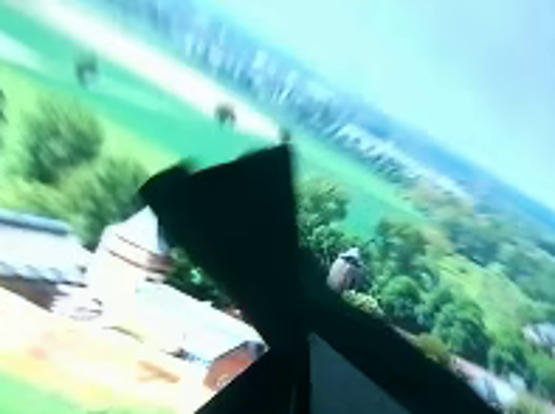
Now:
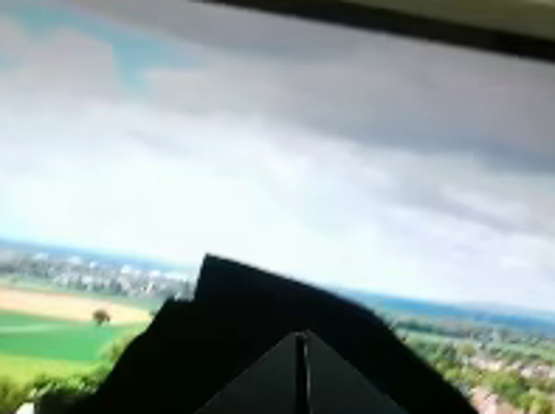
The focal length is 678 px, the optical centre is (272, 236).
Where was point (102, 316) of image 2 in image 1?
[226, 114]
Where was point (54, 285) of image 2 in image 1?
[174, 51]
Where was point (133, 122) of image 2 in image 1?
out of view
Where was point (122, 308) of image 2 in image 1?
[249, 112]
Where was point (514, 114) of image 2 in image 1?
out of view
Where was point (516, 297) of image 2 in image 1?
out of view
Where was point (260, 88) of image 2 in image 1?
out of view
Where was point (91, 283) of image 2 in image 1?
[219, 66]
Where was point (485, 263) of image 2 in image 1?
out of view
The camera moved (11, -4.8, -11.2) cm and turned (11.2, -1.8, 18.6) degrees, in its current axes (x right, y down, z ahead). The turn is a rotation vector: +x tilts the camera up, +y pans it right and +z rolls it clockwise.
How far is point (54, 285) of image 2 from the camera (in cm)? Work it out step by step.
Same point in image 1: (174, 51)
Lens distortion: small
With the camera's turn undone = (174, 51) rotated by (-11.2, 1.8, -18.6) degrees = (167, 222)
Shift in x = 167 - 54 = 113 px
Pixels from centre = 167 - 272 = -105 px
Depth = (focal length × move right - pixels from centre × move ahead) / shift = (678 × 11 - (-105) × (-11.2)) / 113 = (7458 - 1176) / 113 = 6282 / 113 = 55.6 cm
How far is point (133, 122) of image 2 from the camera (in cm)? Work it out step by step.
Same point in image 1: out of view, so can't triangulate
Depth ≈ 64.9 cm
